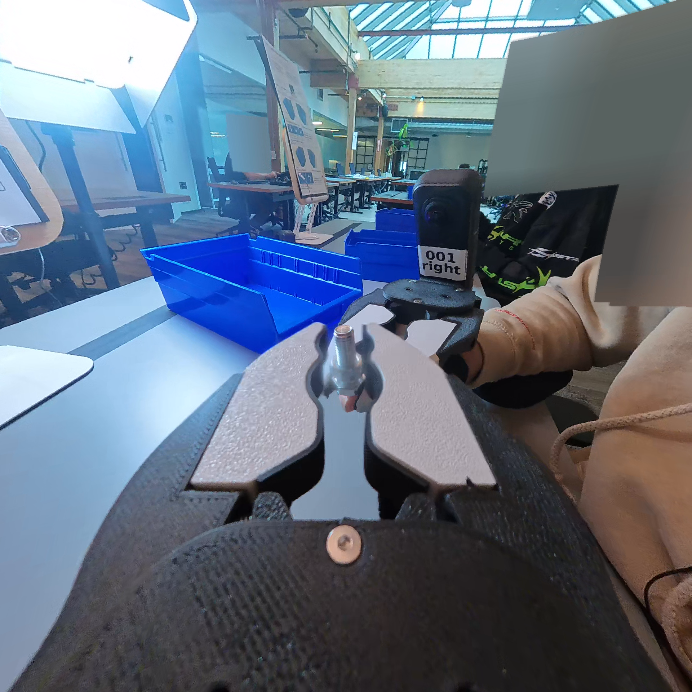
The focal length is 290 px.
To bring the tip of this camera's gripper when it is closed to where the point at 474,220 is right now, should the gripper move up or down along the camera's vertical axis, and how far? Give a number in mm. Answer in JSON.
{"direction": "up", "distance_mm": 79}

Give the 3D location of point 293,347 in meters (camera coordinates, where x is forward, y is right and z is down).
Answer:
(0.108, -0.019, 0.001)

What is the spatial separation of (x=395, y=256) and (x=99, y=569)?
0.76 m

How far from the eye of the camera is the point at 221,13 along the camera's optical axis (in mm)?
4469

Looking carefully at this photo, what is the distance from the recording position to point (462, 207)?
0.641 ft

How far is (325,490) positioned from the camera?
0.24 meters

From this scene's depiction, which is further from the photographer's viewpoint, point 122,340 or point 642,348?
point 122,340

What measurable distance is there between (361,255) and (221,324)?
44.8 cm

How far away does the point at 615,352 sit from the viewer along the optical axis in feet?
1.00

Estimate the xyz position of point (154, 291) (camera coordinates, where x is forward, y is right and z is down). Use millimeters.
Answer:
(572, -378, -107)

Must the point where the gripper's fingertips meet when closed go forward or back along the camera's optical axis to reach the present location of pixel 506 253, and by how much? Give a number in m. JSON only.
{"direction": "forward", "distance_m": 0.772}

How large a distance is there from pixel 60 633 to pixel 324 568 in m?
0.04

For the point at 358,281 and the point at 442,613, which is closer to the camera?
the point at 442,613

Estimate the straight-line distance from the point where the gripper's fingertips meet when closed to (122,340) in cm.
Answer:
42.3

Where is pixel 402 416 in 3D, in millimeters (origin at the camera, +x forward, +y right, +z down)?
(79, 15, 19)

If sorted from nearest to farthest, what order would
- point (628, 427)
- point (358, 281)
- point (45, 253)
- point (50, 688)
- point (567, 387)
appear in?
point (50, 688)
point (628, 427)
point (358, 281)
point (567, 387)
point (45, 253)

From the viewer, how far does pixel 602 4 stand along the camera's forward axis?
3.81 meters

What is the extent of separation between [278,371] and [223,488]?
1.59 inches

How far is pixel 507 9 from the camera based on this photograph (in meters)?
4.46

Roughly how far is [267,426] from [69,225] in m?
2.32

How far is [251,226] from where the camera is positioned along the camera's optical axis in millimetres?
3730

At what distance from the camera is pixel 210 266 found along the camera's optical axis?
22.30 inches

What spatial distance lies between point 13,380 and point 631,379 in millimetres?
613

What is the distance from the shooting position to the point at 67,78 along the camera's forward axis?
46.7 cm

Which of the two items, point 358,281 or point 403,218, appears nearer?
point 358,281

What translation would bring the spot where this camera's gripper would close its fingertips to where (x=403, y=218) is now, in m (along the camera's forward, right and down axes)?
(1.216, 0.268, -0.586)

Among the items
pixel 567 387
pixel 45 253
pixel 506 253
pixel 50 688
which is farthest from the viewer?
pixel 45 253
